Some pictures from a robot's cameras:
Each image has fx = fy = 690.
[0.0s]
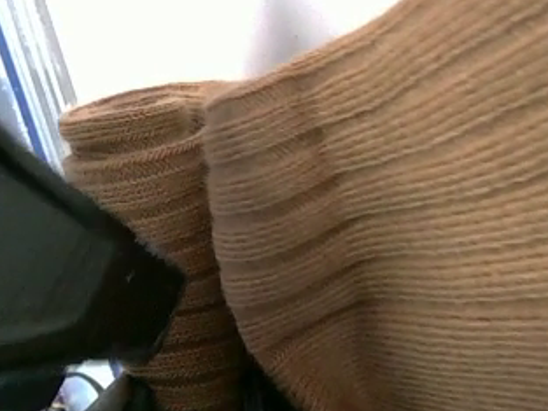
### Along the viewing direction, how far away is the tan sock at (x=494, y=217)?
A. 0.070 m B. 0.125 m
A

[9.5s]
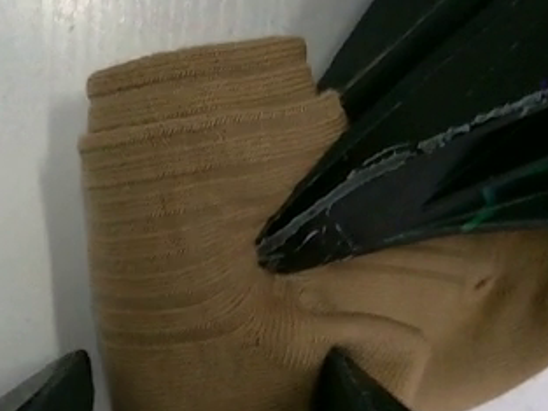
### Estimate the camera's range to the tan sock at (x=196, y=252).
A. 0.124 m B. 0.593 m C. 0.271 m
A

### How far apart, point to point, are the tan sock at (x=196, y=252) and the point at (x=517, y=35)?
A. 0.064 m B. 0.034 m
A

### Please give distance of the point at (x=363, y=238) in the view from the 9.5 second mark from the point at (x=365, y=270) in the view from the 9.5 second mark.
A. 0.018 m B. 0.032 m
A

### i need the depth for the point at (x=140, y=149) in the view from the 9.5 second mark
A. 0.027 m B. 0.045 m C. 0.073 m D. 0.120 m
D

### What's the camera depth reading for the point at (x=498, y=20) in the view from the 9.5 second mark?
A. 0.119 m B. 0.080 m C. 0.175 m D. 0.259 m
A

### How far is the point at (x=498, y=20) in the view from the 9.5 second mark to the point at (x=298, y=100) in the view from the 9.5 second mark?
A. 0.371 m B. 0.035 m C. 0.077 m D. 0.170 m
B

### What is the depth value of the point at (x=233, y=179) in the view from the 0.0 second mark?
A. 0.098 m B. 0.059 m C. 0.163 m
A

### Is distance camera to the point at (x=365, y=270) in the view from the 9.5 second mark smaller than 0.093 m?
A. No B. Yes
A

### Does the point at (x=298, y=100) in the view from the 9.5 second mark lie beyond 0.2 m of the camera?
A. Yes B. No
B

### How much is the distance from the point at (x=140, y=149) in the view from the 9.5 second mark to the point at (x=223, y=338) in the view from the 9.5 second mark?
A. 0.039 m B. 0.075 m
A

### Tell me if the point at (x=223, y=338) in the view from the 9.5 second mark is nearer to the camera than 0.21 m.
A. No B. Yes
B

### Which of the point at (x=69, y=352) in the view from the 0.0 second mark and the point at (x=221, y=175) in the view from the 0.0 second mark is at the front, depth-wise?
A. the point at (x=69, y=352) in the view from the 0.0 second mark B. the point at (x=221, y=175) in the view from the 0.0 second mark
A

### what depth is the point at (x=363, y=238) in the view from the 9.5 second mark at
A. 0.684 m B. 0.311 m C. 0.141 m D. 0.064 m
C

